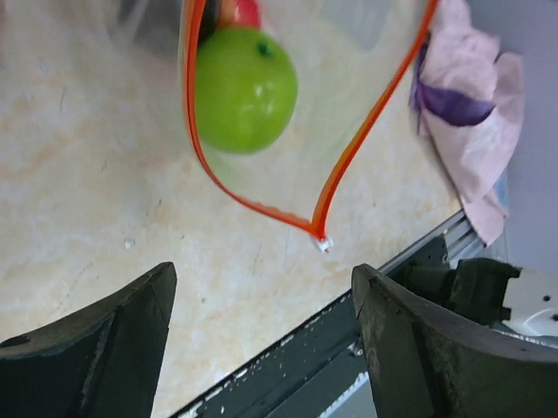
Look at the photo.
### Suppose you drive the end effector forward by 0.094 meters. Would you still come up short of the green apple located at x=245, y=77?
yes

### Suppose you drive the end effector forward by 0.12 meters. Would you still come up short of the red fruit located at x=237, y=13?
yes

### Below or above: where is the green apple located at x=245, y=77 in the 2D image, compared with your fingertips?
above

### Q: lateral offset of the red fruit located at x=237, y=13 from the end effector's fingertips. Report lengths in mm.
19 to the left

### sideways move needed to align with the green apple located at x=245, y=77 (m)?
0.012 to the left

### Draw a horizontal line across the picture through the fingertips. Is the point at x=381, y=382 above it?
no

